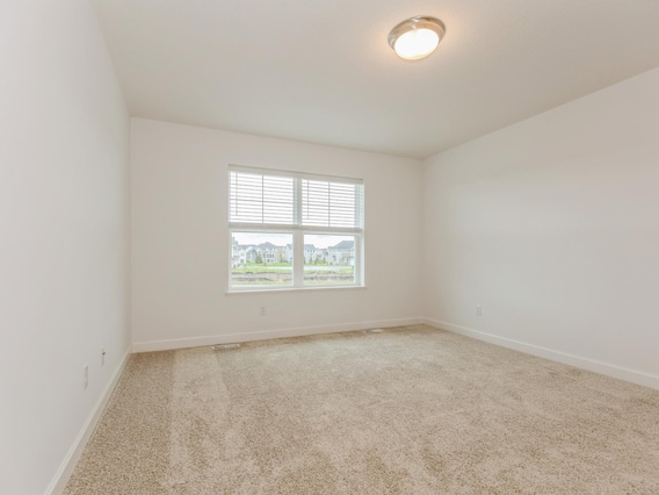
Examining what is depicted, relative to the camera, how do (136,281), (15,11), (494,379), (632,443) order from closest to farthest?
(15,11)
(632,443)
(494,379)
(136,281)

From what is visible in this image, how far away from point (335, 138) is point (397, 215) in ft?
4.86

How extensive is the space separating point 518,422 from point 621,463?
19.8 inches

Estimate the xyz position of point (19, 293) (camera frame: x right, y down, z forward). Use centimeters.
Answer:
(-107, 16, 119)

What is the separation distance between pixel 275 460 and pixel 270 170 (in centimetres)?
331

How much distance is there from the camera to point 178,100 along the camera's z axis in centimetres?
325

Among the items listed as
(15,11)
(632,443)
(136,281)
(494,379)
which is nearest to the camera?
(15,11)

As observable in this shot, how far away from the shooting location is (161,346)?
373 cm

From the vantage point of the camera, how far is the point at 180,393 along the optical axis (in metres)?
2.56

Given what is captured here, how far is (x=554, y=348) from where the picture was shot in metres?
3.38

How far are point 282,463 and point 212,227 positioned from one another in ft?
9.39

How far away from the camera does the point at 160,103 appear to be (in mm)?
3327

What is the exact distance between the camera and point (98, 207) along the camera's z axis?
7.36ft

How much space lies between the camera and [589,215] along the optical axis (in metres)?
3.10

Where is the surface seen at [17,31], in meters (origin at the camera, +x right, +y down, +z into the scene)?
(-1.06, -0.73, 1.17)

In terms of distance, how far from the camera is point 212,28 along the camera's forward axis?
2234 millimetres

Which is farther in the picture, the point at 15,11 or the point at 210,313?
the point at 210,313

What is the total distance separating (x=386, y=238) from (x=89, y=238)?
3.68 metres

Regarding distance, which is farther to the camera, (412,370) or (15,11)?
(412,370)

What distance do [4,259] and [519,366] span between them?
12.0 feet

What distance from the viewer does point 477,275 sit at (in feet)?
14.0

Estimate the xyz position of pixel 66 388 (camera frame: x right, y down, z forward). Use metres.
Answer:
(-1.24, 0.67, 1.63)

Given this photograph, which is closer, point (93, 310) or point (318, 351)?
point (93, 310)
